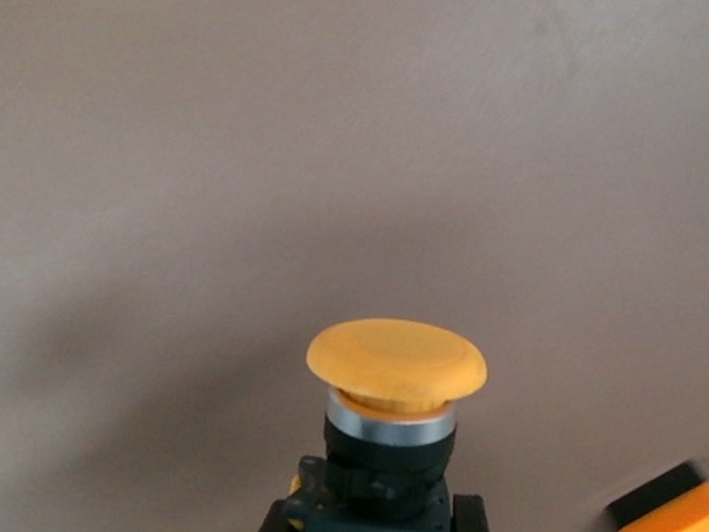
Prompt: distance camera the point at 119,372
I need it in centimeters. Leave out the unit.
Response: 47.1

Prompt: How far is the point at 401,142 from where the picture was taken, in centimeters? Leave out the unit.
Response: 41.3

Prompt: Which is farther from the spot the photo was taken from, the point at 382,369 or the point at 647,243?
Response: point at 647,243

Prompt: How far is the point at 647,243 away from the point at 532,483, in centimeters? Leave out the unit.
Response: 19.3

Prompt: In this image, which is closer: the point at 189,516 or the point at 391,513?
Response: point at 391,513

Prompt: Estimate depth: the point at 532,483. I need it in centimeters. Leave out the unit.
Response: 44.8

